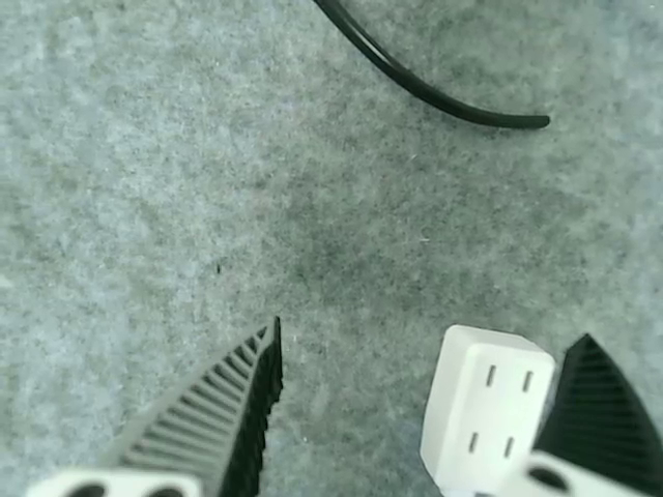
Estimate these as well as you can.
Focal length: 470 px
measured distance the point at (x=404, y=57) to the outlet socket near (x=482, y=415) ... 0.100 m
measured distance the point at (x=495, y=228) to the point at (x=164, y=451) ... 0.103 m
measured distance the point at (x=237, y=424) to the point at (x=167, y=372) ... 0.076 m
